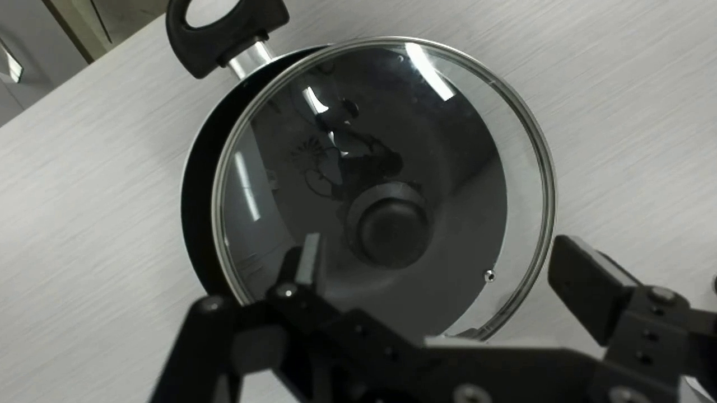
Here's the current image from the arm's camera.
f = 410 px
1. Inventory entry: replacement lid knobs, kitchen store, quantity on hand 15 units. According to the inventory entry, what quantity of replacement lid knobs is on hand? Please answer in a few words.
15 units
2. Work out how far pixel 437,290 is from the camera's viewpoint.
31.0 centimeters
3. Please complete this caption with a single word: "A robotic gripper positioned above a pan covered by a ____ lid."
Glass
4. Compared with the grey countertop @ 83,223, is pixel 488,230 closer to the camera? Reply YES or NO.
YES
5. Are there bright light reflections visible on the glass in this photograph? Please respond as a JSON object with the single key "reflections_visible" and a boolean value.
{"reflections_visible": true}
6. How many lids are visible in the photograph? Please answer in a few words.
One lid
